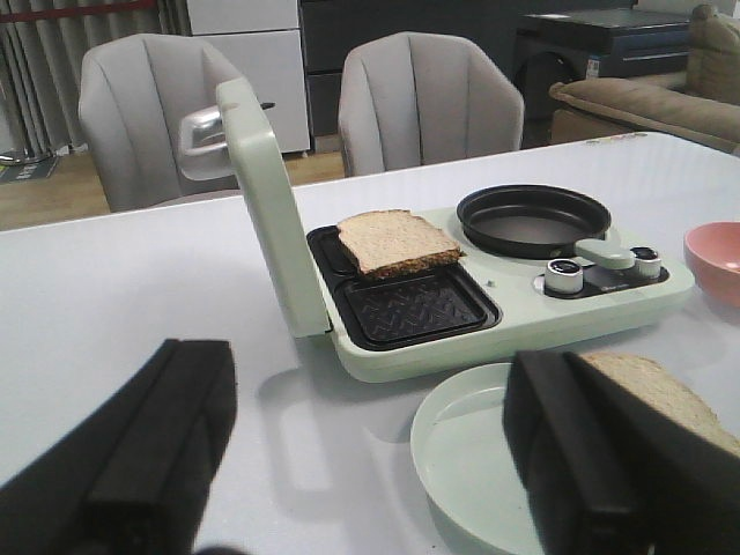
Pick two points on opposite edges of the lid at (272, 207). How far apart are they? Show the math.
Actual size ≈ 2.9 cm
Opposite edges: (251, 215), (294, 201)
Size in pixels = √((294 − 251)² + (215 − 201)²) = 45 px
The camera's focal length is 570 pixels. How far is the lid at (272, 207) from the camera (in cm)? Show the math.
Depth = focal length × actual size / size in pixels = 570 × 2.9 / 45 = 36.7 cm
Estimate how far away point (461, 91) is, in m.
1.454
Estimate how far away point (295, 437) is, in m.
0.456
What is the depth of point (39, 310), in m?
0.645
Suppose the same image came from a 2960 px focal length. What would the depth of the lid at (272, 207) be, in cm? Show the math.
Depth = focal length × actual size / size in pixels = 2960 × 2.9 / 45 = 190.8 cm
